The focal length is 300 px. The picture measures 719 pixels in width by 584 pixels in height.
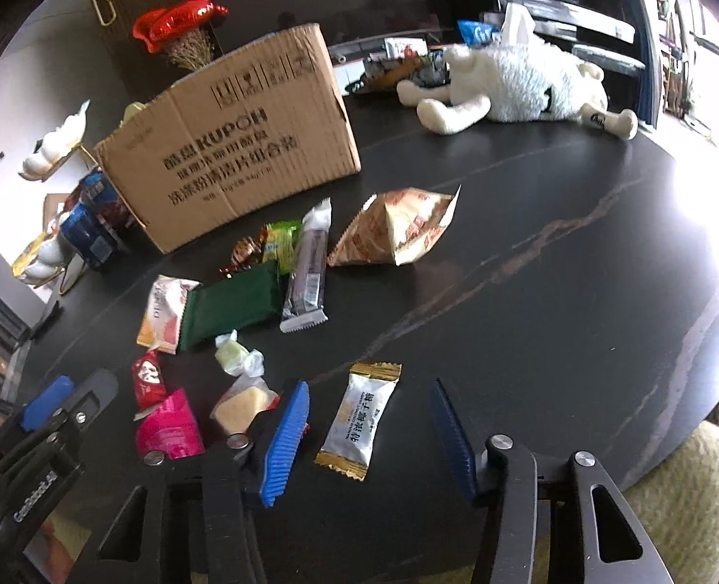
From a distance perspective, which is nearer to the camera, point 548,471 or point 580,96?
point 548,471

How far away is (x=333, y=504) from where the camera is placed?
114 mm

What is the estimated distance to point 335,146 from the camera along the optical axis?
0.801 ft

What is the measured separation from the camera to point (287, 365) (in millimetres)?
167

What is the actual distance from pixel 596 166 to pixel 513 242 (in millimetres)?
177

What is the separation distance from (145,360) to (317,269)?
149 millimetres

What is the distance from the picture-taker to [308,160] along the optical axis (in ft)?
0.816

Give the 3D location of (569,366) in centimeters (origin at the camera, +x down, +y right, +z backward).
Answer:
(3.8, 10.9, -12.3)

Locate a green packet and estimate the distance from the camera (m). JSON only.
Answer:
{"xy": [229, 305], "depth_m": 0.197}

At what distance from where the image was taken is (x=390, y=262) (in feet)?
0.610

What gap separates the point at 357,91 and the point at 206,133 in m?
0.349

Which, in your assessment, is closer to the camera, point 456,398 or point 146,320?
point 456,398

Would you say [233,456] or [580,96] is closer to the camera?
[233,456]

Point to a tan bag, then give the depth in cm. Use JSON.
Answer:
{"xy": [396, 226], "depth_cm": 15.9}

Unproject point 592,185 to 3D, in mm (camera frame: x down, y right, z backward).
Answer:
(-102, 214, -200)

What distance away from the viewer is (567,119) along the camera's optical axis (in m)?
0.282

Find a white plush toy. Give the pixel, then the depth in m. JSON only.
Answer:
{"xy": [515, 88], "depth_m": 0.251}

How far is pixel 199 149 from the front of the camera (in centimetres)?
21.1

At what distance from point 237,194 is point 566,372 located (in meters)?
0.292

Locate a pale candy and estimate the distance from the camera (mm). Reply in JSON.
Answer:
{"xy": [234, 354], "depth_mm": 166}

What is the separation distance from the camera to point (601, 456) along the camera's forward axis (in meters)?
0.090

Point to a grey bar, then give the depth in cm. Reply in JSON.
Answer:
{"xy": [308, 271], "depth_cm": 18.6}
